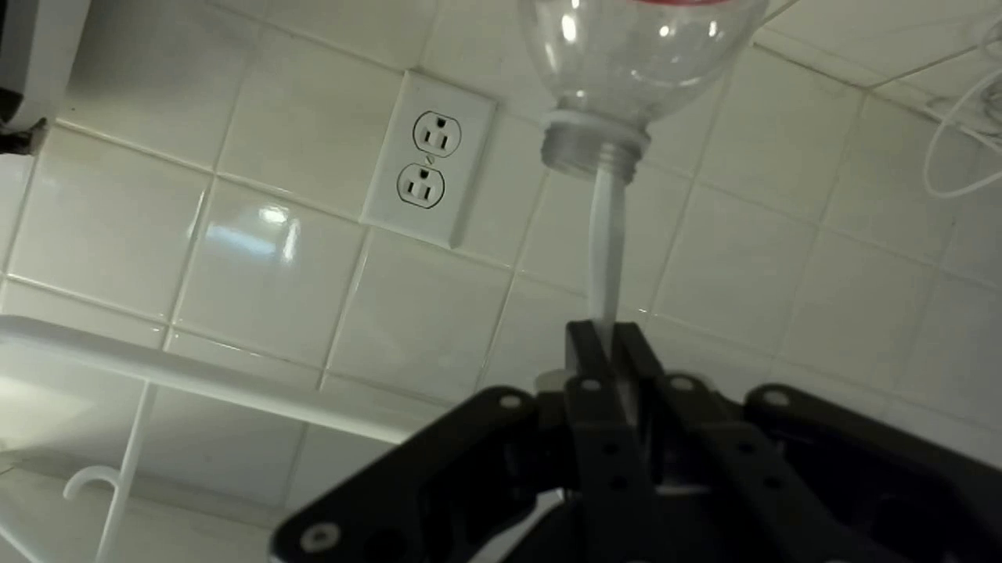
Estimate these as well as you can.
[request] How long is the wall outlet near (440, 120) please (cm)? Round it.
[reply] 11cm.
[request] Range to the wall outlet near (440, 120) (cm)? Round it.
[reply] 41cm.
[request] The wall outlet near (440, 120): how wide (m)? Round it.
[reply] 0.07m.
